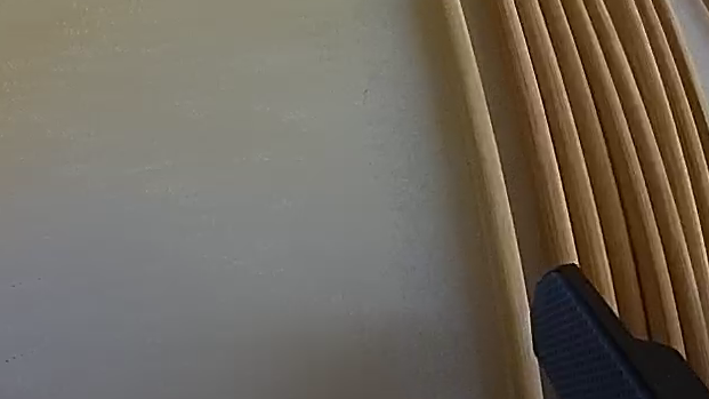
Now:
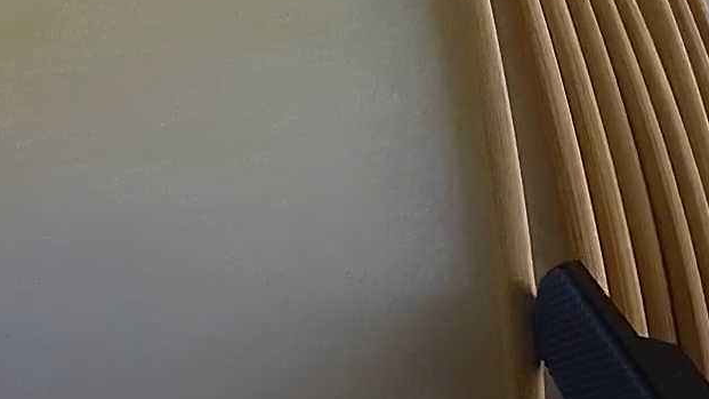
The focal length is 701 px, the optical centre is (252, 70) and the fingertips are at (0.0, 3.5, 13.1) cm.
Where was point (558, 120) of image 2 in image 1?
[535, 124]
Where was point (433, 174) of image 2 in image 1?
[420, 174]
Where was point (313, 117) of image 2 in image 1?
[308, 119]
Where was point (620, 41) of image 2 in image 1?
[592, 49]
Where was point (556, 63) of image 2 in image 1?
[533, 71]
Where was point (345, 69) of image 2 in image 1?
[336, 74]
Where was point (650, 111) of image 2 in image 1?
[620, 114]
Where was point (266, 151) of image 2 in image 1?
[266, 151]
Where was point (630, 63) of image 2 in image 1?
[602, 69]
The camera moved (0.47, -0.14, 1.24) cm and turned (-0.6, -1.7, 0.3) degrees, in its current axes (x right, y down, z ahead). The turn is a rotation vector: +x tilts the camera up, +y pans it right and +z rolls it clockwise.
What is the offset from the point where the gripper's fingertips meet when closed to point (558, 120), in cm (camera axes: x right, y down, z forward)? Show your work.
Same point in image 1: (535, 124)
Lens distortion: too large to triangulate
Depth ~ 13.7 cm
Right of the camera ~ 6.4 cm
Down from the camera ~ 1.0 cm
Offset = (right, down, depth) - fingertips = (6.4, 1.0, 13.7) - (0.0, 3.5, 13.1) = (6.4, -2.5, 0.6) cm
Between the fingers? no
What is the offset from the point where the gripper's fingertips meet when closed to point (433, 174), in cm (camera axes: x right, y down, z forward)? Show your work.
Same point in image 1: (420, 174)
Lens distortion: small
Corrected for the turn = (420, 174) rotated by (0.6, 1.7, -0.3) degrees = (442, 166)
Disparity in x = 442 - 433 = 9 px, too small to triangulate
Depth ~ 13.6 cm
Right of the camera = (x - centre x) * depth / focal length = (433 - 252) * 13.6 / 701 = 3.5 cm
Down from the camera = (y - centre y) * depth / focal length = (174 - 70) * 13.6 / 701 = 2.0 cm
Offset = (right, down, depth) - fingertips = (3.5, 2.0, 13.6) - (0.0, 3.5, 13.1) = (3.5, -1.5, 0.5) cm
Between the fingers? maybe
